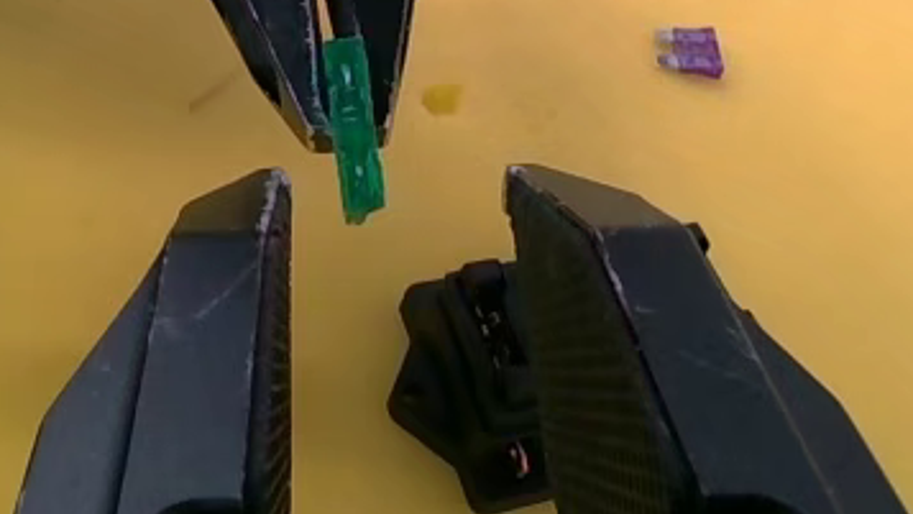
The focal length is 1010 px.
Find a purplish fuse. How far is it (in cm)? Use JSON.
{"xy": [691, 49], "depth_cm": 28.7}
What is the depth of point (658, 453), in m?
0.063
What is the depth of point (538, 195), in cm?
9.4
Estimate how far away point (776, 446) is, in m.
0.062
